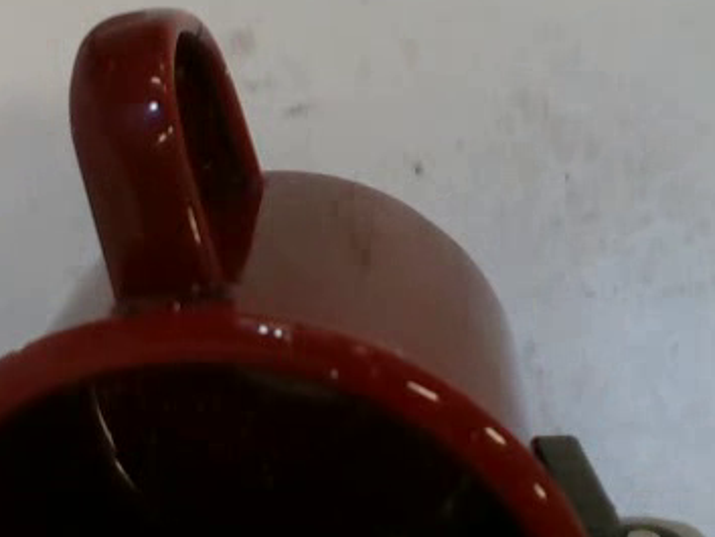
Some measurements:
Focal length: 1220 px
depth from camera for the spot at pixel [479, 436]
[mm] Just the number.

127

Let me know whether the spot at pixel [523, 292] is farther from the camera than 400 mm. Yes or no?

no

Need the farther of the spot at pixel [562, 450] and the spot at pixel [426, 116] from the camera.

spot at pixel [426, 116]

Compute the depth of the spot at pixel [592, 347] in camera coordinates. [mm] Just the number.

284

Estimate the camera's range to the spot at pixel [641, 396]. [mm] Just the number.

279

Please tell me the depth of the spot at pixel [438, 110] as seen from the camera. [mm] Just the number.

308

